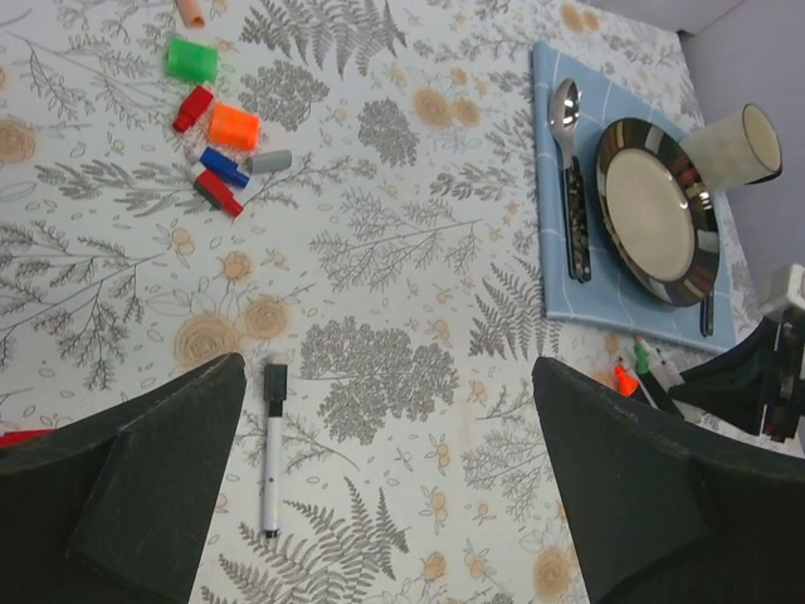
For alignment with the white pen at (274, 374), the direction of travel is left.
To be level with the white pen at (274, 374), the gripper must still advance 84 mm.
